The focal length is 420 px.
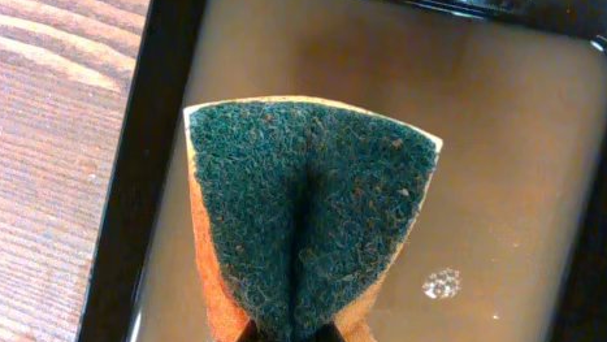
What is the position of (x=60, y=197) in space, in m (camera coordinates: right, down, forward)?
(-0.114, 0.012, 0.194)

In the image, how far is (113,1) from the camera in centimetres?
19.3

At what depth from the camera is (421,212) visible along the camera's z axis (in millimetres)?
180

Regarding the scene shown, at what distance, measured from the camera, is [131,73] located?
0.192 meters

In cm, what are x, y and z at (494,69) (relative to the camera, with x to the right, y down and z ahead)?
(7.9, -4.2, 17.7)

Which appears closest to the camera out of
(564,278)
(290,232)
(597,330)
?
(290,232)

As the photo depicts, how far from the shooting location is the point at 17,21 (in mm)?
196

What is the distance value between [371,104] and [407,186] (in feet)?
0.335

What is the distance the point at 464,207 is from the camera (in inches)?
7.05

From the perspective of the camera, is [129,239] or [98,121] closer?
[129,239]

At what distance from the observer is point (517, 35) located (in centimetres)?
17.6

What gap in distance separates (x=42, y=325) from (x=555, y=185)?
0.239 meters

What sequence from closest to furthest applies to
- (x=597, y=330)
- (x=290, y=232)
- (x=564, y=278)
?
(x=290, y=232)
(x=597, y=330)
(x=564, y=278)

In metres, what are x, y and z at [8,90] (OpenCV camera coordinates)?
(-0.140, -0.038, 0.196)

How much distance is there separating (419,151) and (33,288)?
0.645 ft

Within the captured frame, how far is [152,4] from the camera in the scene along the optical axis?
0.487 ft

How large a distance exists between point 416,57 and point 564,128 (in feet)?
0.219

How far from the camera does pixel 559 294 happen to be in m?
0.174

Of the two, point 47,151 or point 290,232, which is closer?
point 290,232

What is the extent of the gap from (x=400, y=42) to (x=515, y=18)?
0.147 ft

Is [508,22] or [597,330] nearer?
[597,330]

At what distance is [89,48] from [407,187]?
0.173 meters

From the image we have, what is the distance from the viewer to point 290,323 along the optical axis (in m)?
0.080
